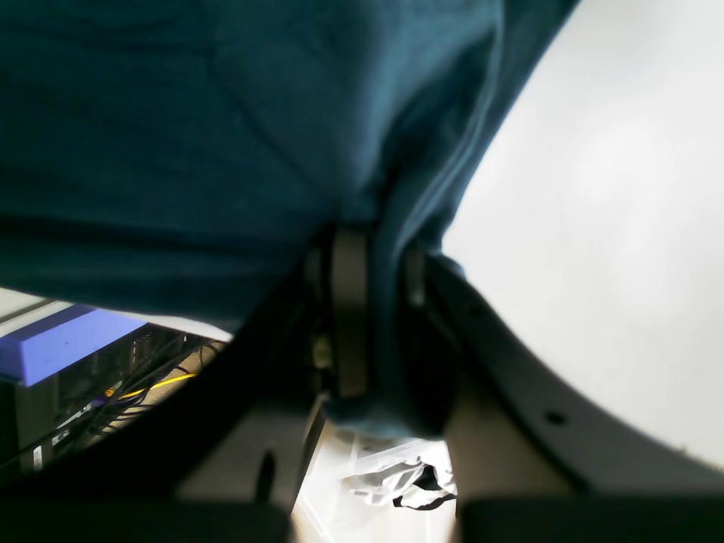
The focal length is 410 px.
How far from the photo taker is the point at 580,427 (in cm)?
5.4

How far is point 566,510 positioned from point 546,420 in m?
0.020

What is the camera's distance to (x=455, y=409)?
80 mm

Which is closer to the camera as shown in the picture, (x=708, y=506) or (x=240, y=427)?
(x=708, y=506)

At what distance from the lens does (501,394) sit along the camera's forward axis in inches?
2.40

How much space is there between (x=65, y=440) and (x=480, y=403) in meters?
0.803

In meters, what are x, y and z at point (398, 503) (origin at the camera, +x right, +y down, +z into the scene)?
(0.073, 0.456, 0.808)

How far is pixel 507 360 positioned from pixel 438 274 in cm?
3.2

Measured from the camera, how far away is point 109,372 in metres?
0.732

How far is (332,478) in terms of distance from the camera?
79.5 cm

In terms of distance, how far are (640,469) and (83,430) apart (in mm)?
846

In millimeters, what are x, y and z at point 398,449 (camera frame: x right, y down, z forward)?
(67, 323, 749)

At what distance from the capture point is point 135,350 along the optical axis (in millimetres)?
786

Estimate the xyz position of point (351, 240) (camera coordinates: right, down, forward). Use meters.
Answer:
(-0.003, -0.007, 0.100)

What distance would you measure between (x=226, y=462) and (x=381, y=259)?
0.194 feet

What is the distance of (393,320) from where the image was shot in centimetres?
10.1

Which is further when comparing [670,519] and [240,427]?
[240,427]

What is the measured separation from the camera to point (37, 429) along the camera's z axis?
59.5 cm

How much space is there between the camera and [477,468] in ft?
0.240

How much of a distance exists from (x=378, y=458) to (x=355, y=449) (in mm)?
49
